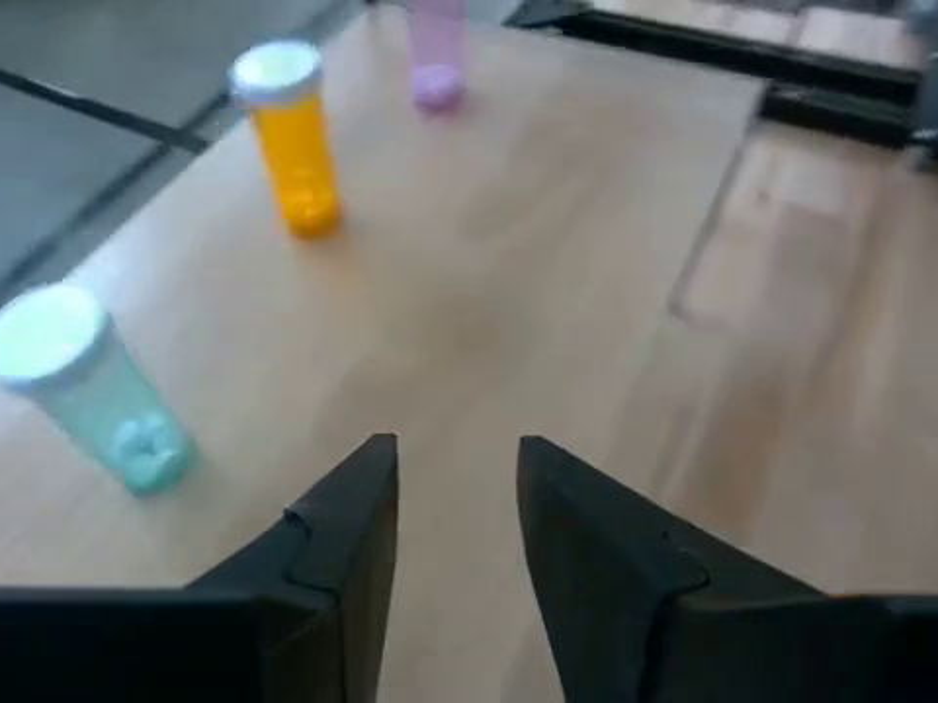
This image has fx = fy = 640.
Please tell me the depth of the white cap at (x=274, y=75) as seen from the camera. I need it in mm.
187 millimeters.
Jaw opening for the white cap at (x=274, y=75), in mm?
27 millimeters.
